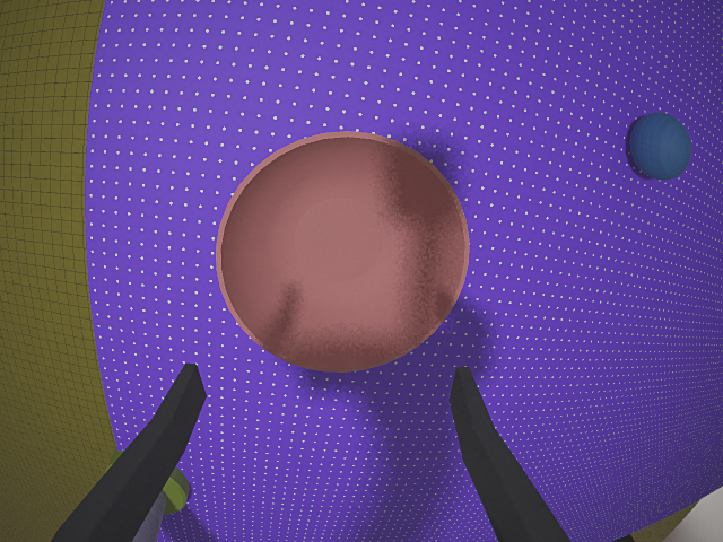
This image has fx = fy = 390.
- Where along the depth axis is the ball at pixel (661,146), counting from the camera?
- 22.3 centimeters
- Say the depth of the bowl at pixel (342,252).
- 26.2 centimeters
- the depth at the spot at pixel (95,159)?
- 21.5 centimeters
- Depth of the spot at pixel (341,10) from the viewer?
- 20.7 centimeters
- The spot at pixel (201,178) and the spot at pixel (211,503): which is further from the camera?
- The spot at pixel (211,503)
